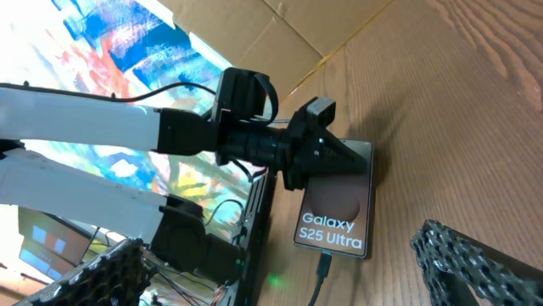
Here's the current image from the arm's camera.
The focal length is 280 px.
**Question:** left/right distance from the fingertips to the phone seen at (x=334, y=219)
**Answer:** 7.4 cm to the right

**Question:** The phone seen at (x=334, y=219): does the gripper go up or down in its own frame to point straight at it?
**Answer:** down

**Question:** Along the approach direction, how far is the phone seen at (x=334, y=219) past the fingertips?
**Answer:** 18.3 cm

